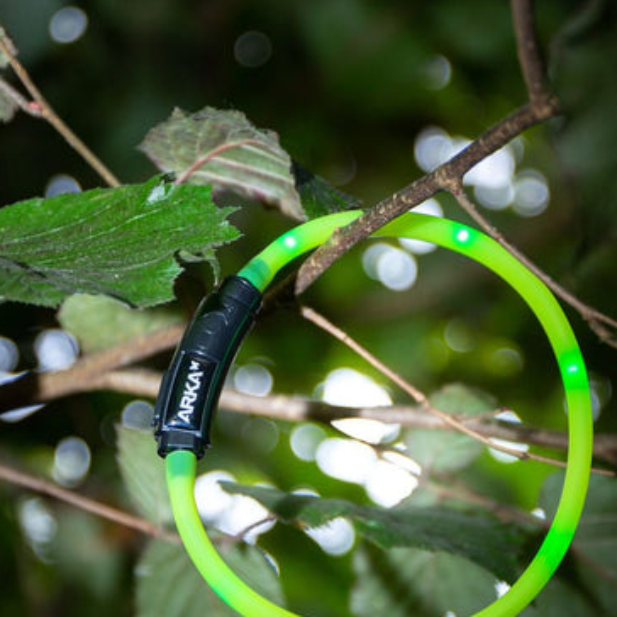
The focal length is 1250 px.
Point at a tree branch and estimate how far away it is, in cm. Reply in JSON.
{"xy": [422, 190], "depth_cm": 45.0}
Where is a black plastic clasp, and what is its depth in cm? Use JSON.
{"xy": [202, 366], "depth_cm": 45.5}
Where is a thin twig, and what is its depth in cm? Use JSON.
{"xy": [419, 394], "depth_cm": 53.8}
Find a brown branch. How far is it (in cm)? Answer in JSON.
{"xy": [329, 416], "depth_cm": 60.7}
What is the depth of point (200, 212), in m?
0.475
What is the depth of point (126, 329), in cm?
66.2
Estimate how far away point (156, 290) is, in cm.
46.2
